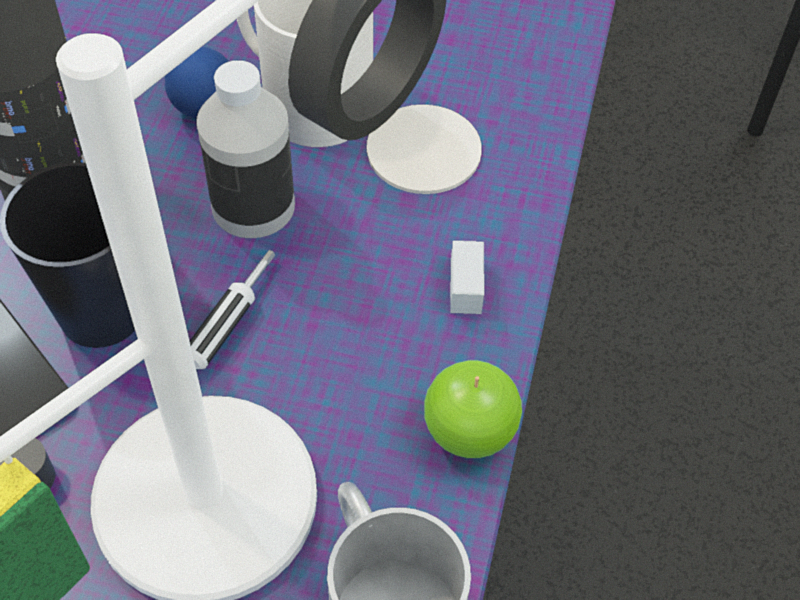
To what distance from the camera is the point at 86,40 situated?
45.7 cm

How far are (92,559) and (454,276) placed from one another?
31.0cm

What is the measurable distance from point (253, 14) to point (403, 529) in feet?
1.71

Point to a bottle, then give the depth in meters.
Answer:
[246,154], 0.823 meters

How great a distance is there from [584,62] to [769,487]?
37.34 inches

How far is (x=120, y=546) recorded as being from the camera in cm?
74.3

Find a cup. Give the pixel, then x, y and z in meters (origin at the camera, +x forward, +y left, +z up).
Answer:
(68,233), at (0.829, 0.230, 0.046)

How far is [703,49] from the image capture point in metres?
2.26

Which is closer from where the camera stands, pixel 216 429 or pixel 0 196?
pixel 216 429

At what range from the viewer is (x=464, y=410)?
0.76m

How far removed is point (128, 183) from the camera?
499mm

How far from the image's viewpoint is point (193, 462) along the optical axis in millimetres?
706

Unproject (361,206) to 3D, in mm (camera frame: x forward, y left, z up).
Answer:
(919, 30, 72)

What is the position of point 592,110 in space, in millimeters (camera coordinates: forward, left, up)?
(2161, -348, 342)

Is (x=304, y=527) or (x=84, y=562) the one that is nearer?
(x=84, y=562)

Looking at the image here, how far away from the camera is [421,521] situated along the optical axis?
697 mm

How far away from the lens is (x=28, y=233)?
79.6cm

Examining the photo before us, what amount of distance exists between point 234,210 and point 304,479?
0.711ft

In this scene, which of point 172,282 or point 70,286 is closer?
point 172,282
